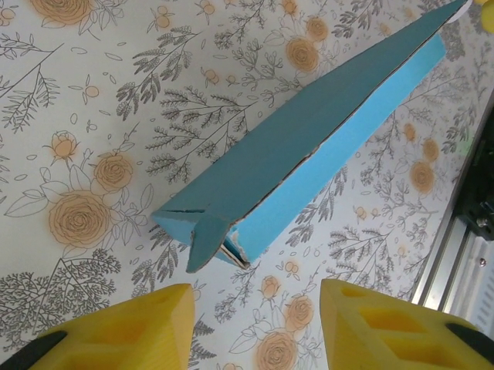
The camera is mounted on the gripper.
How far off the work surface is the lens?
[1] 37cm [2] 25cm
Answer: 2
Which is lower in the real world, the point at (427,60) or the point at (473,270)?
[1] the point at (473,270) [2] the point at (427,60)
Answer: 1
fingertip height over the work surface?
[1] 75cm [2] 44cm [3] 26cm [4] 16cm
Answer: 4
